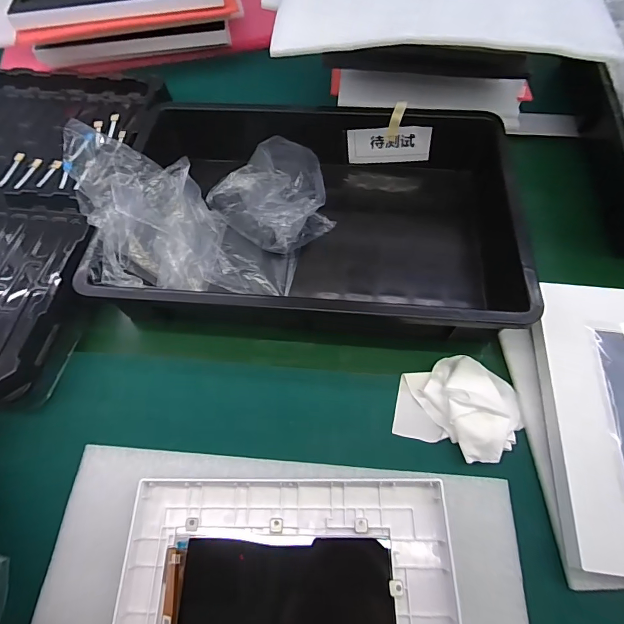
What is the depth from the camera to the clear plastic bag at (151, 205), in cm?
41.6
